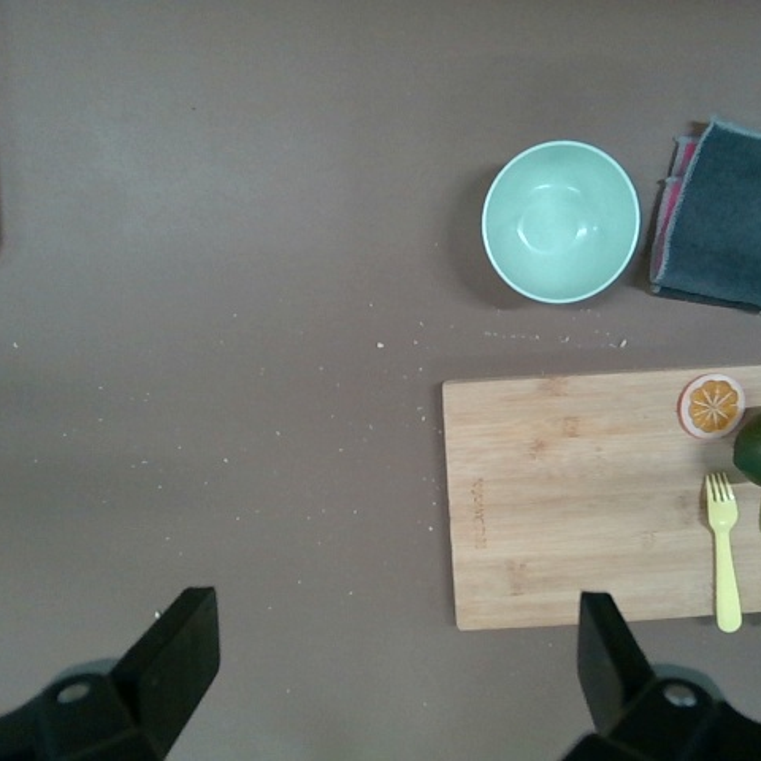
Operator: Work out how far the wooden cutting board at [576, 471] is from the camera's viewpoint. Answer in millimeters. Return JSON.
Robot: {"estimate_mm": 542}
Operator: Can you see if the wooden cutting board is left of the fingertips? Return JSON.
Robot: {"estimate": false}
